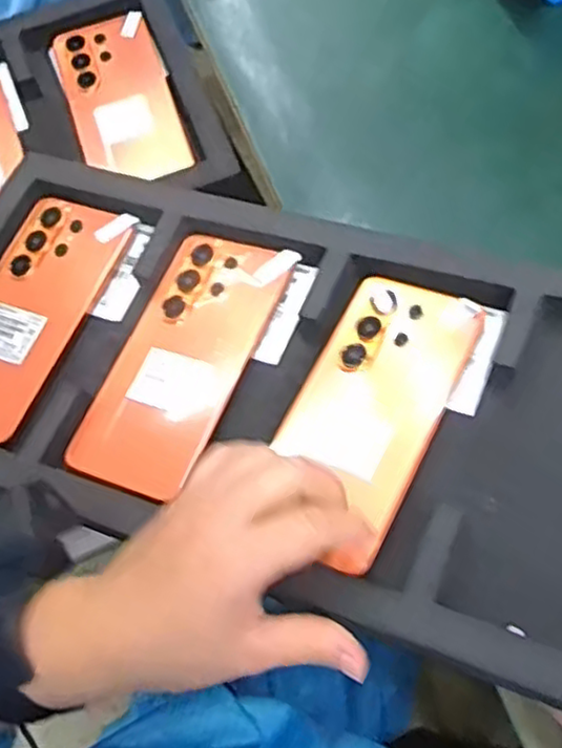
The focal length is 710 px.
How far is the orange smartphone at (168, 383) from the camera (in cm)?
42.4
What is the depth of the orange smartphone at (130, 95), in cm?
55.2
